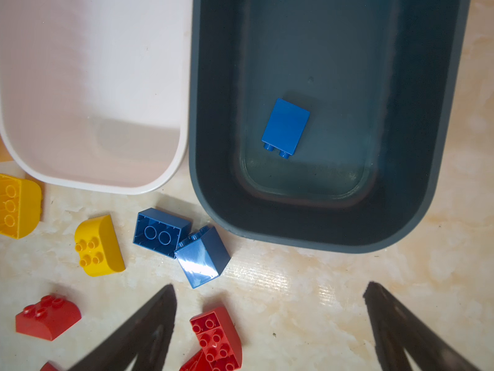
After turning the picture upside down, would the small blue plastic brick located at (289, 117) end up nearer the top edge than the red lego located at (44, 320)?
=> No
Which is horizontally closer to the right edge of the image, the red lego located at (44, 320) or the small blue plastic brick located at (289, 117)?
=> The small blue plastic brick
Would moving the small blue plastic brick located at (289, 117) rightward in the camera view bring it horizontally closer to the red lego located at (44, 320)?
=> No
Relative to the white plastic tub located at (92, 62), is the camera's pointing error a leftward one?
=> No
